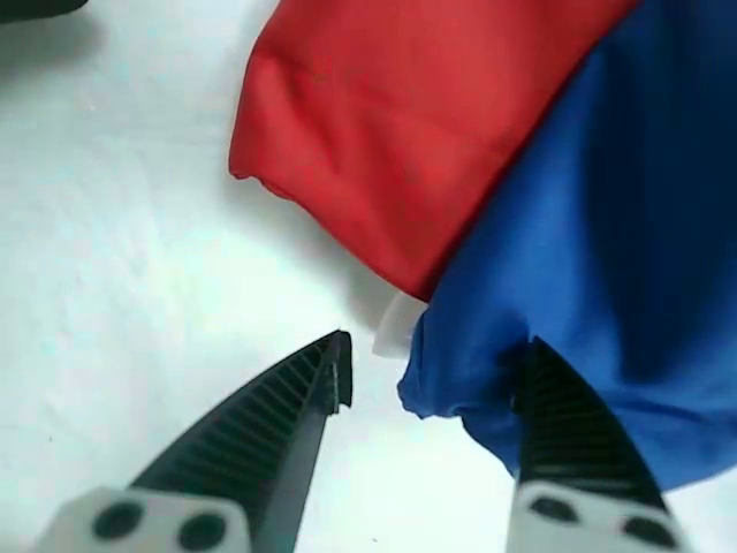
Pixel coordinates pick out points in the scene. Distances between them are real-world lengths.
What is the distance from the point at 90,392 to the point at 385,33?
0.180 metres

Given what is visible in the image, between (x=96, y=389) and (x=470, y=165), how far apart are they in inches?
6.87

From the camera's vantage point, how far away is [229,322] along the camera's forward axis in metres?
0.201

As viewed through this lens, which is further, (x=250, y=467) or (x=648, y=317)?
(x=648, y=317)

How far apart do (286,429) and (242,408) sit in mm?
11

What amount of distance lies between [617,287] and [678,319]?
0.054 ft

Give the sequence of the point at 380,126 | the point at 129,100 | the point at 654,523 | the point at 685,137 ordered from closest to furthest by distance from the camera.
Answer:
1. the point at 654,523
2. the point at 685,137
3. the point at 380,126
4. the point at 129,100

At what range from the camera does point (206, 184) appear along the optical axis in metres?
0.181

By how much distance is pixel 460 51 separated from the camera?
134mm

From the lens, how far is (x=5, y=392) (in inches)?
8.37

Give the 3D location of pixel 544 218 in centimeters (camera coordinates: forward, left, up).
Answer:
(13.2, -4.2, 1.5)

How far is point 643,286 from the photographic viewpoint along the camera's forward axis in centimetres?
12.6

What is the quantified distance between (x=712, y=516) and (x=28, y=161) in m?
0.322

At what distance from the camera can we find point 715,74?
0.352 feet

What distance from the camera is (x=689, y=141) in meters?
0.114

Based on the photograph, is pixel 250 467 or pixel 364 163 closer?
pixel 250 467

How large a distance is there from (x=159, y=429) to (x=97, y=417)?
0.026 metres

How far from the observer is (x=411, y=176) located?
0.471ft

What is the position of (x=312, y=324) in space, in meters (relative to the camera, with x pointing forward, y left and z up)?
(0.202, 0.026, -0.018)

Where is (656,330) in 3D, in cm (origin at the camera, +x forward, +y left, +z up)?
(12.4, -6.6, -1.3)

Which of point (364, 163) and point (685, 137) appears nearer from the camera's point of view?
point (685, 137)

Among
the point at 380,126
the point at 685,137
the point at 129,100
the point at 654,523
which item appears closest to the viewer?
the point at 654,523

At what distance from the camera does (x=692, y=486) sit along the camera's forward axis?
23.6 centimetres
